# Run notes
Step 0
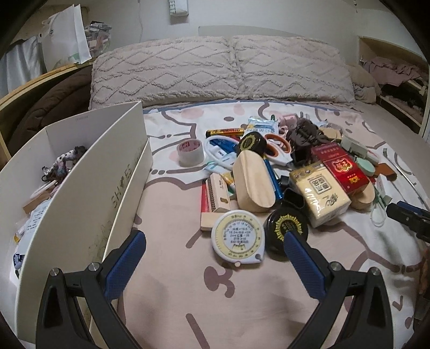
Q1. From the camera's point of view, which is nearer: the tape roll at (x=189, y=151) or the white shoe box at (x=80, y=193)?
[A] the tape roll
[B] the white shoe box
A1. B

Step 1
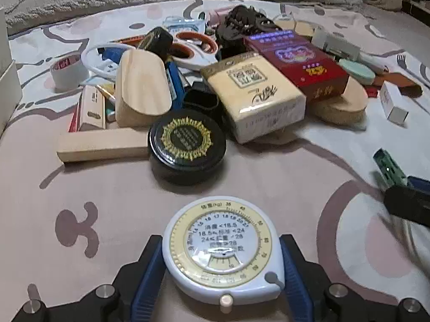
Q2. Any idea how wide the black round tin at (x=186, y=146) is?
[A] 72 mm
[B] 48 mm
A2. B

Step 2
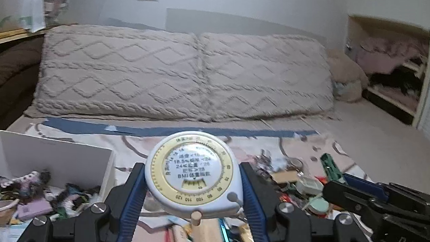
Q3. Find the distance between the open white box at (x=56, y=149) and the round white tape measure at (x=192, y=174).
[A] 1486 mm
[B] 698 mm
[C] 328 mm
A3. C

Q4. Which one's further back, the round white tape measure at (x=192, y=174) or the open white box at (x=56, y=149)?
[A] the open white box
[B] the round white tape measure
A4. A

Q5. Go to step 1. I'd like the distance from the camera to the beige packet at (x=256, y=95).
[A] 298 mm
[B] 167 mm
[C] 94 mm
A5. B

